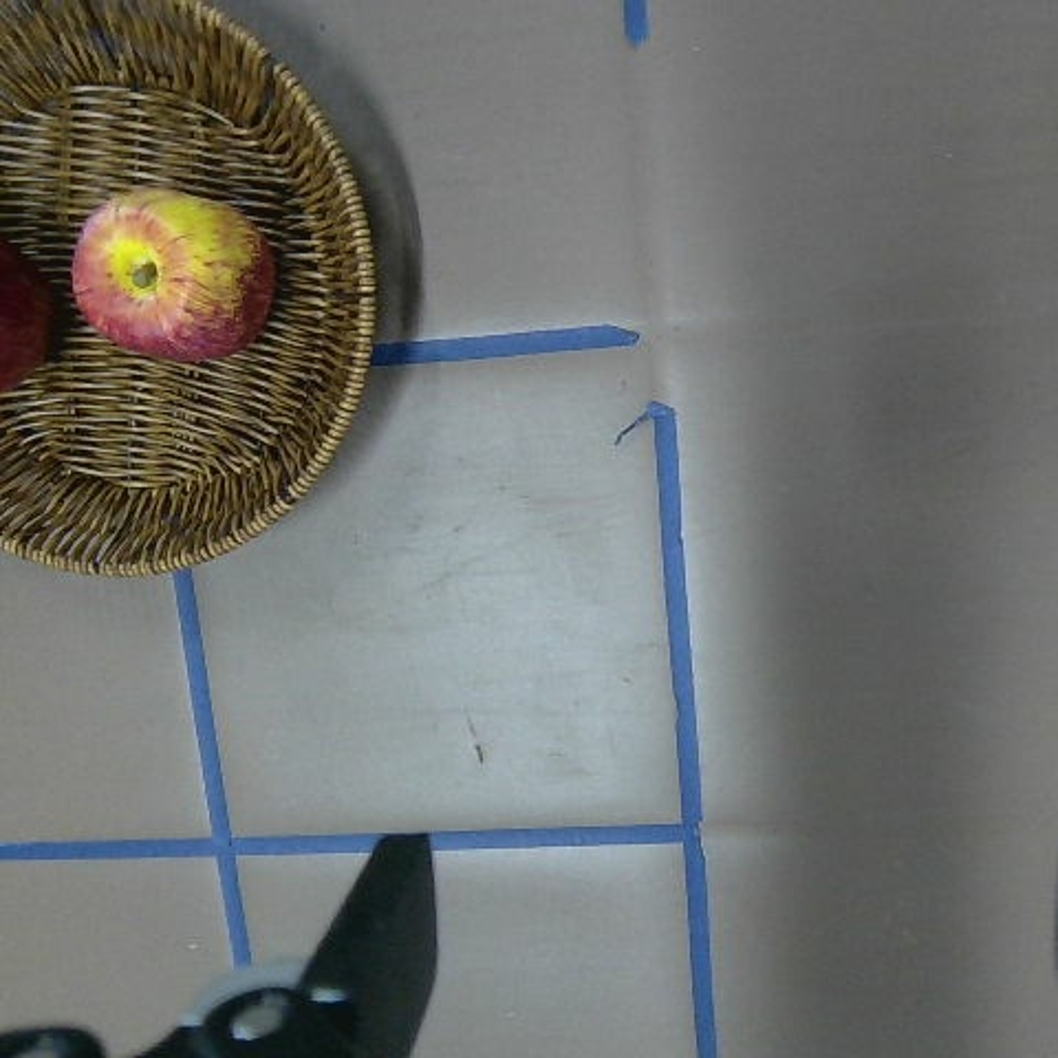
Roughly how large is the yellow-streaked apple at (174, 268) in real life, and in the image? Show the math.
Real size ≈ 6.7 cm
Edge pixels: (153, 356), (193, 195)
Apparent size = sqrt((193 - 153)^2 + (356 - 195)^2) = 166 px
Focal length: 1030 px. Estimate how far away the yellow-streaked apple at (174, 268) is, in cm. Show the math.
Depth = focal length * real size / apparent size = 1030 * 6.7 / 166 = 41.6 cm
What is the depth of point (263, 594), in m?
0.492
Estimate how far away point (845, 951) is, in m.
0.507
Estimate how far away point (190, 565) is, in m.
0.448
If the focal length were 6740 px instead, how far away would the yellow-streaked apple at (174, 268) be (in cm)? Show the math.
Depth = focal length * real size / apparent size = 6740 * 6.7 / 166 = 272.0 cm
